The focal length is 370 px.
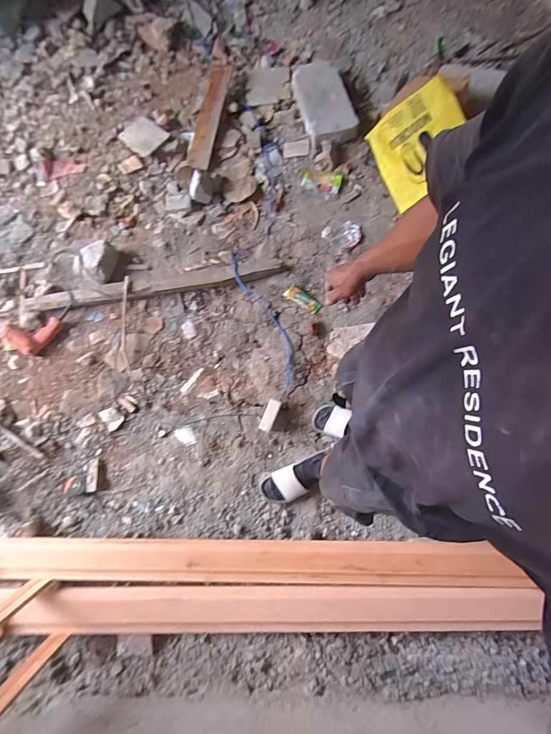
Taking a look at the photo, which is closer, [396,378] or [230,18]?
[396,378]

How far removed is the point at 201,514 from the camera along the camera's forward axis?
1.249m

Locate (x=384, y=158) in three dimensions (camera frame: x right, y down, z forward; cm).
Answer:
(43.3, -83.2, 146.1)

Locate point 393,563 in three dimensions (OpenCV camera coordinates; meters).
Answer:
(0.352, 0.584, 1.103)

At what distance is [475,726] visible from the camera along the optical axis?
0.913 metres

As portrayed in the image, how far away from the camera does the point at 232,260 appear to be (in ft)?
4.785

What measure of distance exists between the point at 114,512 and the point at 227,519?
38.1 centimetres

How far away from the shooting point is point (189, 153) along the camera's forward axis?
1632 millimetres

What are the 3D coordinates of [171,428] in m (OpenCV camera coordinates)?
(-0.367, 0.218, 1.333)

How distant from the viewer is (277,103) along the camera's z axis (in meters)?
1.649

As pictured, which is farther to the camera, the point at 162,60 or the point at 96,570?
the point at 162,60

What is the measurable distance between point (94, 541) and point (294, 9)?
2.433 meters

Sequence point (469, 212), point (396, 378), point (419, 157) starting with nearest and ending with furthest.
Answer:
1. point (469, 212)
2. point (396, 378)
3. point (419, 157)

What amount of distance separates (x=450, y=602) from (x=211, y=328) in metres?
1.168

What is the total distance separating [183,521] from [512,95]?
4.274 feet

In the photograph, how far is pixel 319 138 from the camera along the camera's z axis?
158.0 cm

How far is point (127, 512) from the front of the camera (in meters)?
1.263

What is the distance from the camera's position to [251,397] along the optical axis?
133.7 cm

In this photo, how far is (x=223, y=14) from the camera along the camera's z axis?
5.816 ft

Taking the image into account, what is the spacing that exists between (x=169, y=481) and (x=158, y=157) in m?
1.316

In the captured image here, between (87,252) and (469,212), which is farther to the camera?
(87,252)

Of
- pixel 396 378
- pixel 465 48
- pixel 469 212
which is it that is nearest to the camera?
pixel 469 212

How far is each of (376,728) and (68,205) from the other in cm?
199.4
